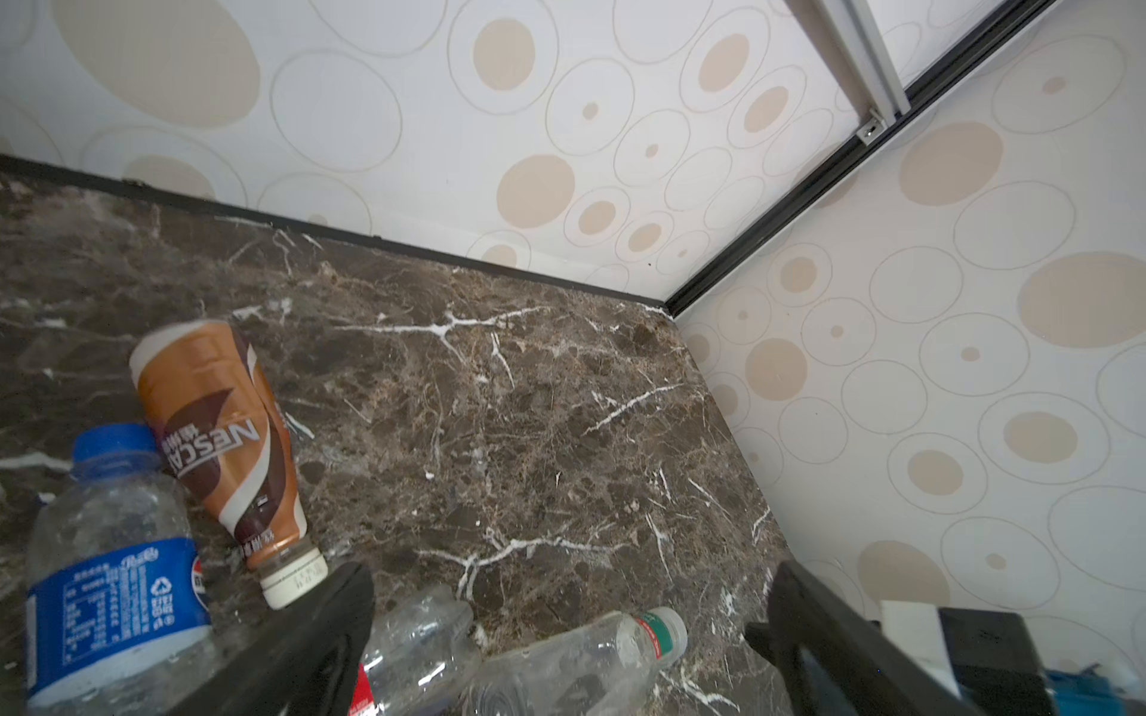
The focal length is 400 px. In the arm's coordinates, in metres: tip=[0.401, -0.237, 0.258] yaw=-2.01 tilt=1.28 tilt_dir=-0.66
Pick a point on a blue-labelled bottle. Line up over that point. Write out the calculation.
Blue-labelled bottle: at (121, 652)
Where the gripper would land: (320, 689)
Error right in the image ≈ -0.091 m
Error up in the image ≈ 0.004 m
Image right, in the arm's axes = (cos(yaw), sin(yaw)) = (cos(-2.01), sin(-2.01)) = (-0.425, -0.905)
Image up, in the arm's axes = (-sin(yaw), cos(yaw)) = (0.905, -0.425)
Move = error right · image right + error up · image up = -0.091 · (-0.425, -0.905) + 0.004 · (0.905, -0.425) = (0.042, 0.081) m
Goal = tip + move = (0.401, -0.237) + (0.042, 0.081) = (0.443, -0.156) m
Length of the move = √(0.042² + 0.081²) = 0.091 m
Lined up before the move (within 0.02 m)? 0.091 ≥ 0.02, so no
